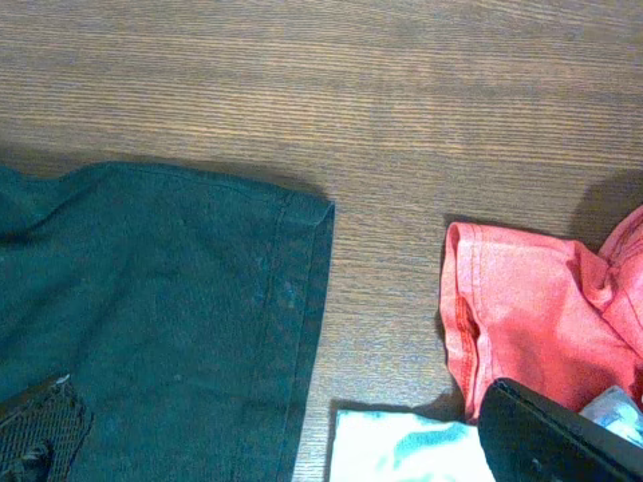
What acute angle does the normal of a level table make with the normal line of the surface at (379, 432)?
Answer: Approximately 2 deg.
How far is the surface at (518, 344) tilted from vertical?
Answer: Approximately 83 deg.
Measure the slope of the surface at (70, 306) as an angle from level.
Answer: Approximately 2 deg.
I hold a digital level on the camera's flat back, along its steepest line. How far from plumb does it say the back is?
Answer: Approximately 79 deg.
